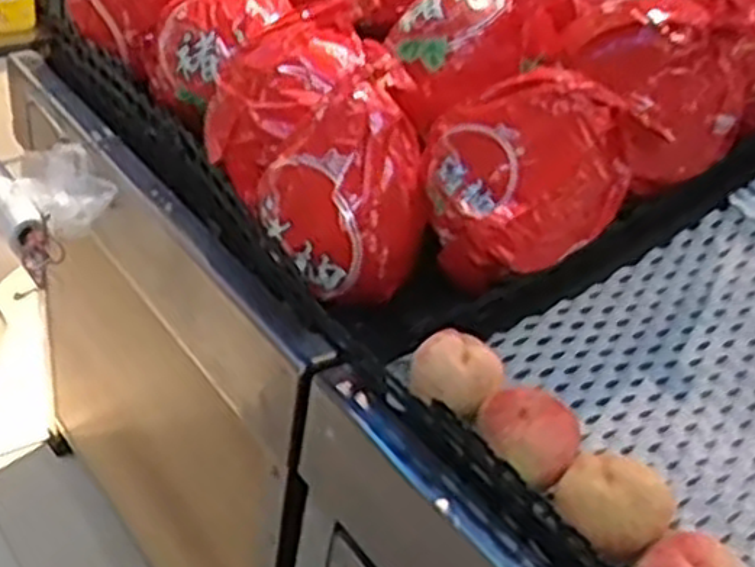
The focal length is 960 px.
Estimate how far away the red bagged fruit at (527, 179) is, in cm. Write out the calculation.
Edges: (530, 71), (530, 274)
Actual size ≈ 19.8 cm
Apparent size = 274 - 71 = 203 px
Depth = focal length · actual size / apparent size = 960 · 19.8 / 203 = 93.6 cm
